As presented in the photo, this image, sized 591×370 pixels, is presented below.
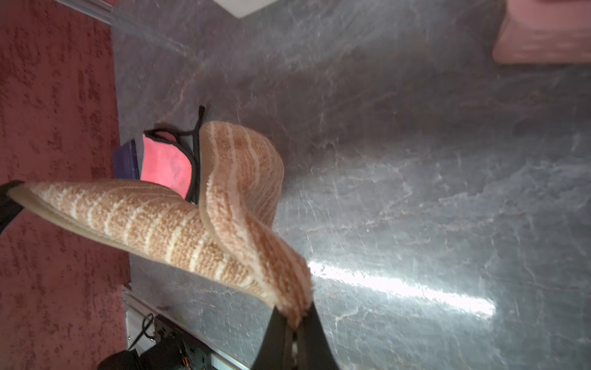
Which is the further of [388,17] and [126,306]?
[126,306]

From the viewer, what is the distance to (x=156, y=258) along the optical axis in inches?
4.46

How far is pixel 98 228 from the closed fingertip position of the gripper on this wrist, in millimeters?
120

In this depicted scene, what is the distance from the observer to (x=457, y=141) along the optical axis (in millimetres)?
175

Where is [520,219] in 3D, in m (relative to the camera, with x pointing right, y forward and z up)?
(0.175, 0.158, -0.026)

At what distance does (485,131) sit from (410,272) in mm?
130

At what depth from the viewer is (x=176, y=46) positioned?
1.291 feet

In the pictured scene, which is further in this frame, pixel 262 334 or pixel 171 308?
pixel 171 308

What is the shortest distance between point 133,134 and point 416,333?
0.65 m

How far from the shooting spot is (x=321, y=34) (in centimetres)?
23.5

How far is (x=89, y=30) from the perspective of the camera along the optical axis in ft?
1.86

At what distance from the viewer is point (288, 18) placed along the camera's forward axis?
25.7cm

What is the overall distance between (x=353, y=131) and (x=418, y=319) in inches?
7.25

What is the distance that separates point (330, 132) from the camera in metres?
0.24

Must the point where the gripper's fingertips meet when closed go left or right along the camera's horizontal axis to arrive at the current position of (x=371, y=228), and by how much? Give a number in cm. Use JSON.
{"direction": "right", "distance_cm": 8.3}

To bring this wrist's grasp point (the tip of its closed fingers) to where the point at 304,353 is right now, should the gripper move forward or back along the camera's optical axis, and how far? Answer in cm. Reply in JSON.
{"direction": "back", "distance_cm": 3.3}

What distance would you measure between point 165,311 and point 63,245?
0.32m

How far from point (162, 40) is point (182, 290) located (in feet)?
1.57

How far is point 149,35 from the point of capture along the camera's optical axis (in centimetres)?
44.7

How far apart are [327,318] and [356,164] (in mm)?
175

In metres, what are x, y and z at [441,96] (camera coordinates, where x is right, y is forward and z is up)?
(0.130, 0.180, 0.070)

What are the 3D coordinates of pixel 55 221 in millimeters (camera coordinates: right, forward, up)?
(-150, 131, -23)

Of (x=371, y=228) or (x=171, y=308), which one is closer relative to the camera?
(x=371, y=228)

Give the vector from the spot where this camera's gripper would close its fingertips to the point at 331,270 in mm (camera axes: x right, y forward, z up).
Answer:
(46, 150, -46)

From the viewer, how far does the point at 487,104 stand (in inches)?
6.46

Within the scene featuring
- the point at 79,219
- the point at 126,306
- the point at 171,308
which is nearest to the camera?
the point at 79,219

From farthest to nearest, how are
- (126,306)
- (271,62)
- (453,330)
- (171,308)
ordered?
(126,306) → (171,308) → (271,62) → (453,330)
